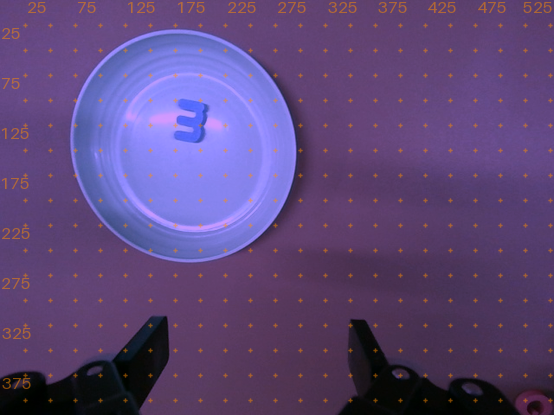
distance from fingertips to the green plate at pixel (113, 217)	215 mm.
